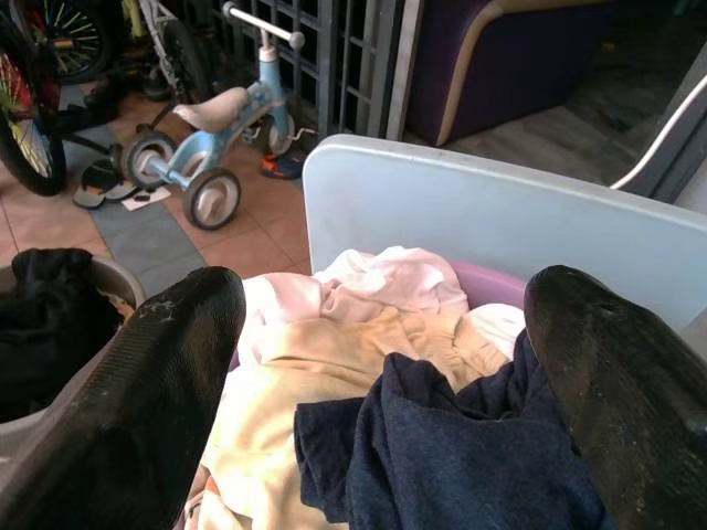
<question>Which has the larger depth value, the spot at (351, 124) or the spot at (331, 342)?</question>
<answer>The spot at (351, 124).</answer>
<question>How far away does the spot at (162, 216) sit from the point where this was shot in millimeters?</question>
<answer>Approx. 1188 mm.</answer>
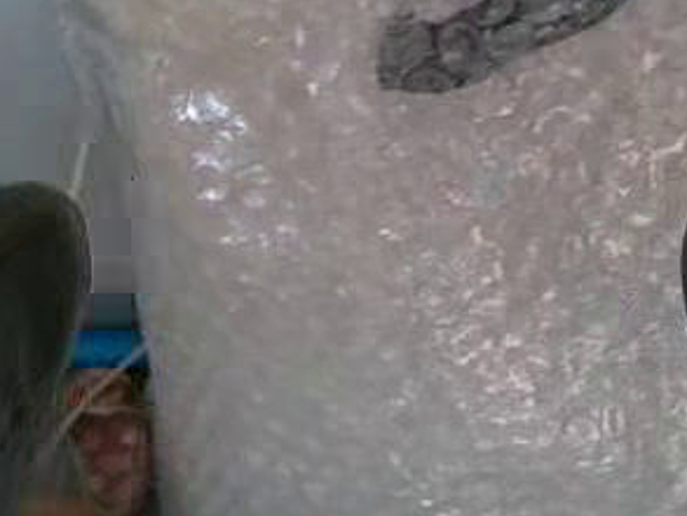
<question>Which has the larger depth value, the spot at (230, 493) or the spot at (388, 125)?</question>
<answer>The spot at (230, 493).</answer>
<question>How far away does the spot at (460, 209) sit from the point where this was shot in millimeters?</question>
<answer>Approx. 218 mm.</answer>
